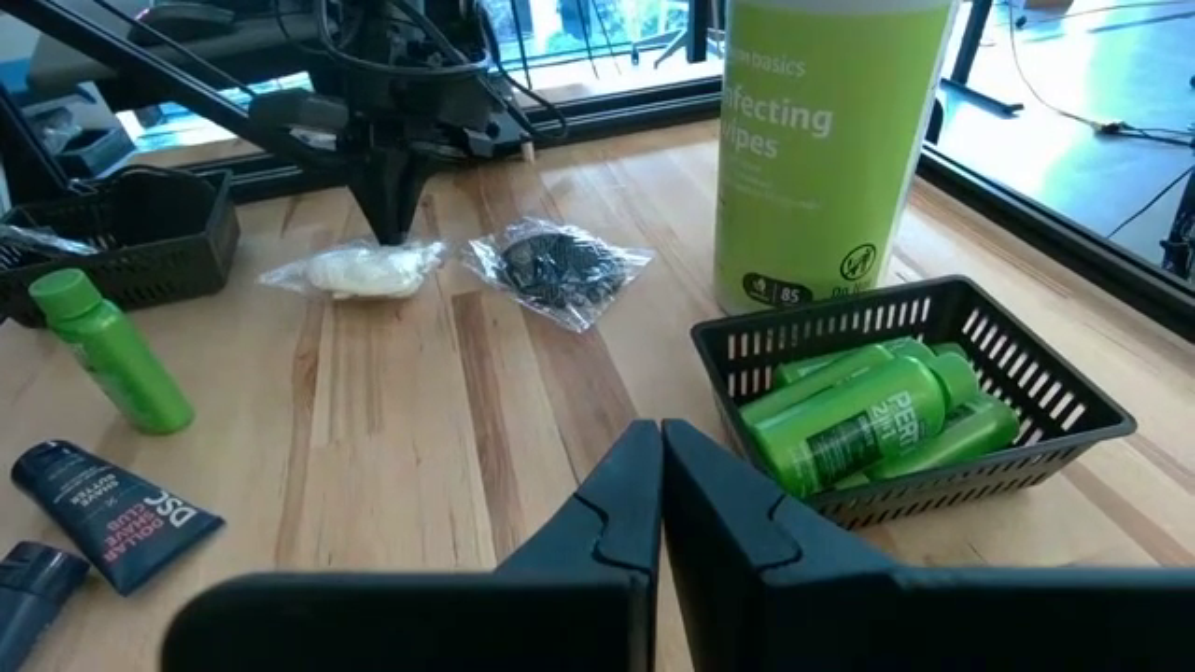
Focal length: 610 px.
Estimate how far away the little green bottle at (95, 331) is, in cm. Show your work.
Real span ~ 9.9 cm
Endpoints: (48, 275), (178, 429)
Apparent span = sqrt((178 - 48)**2 + (429 - 275)**2) = 202 px
Depth = focal length * real span / apparent span = 610 * 9.9 / 202 = 29.9 cm
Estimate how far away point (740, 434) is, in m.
0.25
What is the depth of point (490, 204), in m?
0.52
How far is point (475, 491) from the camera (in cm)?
29.8
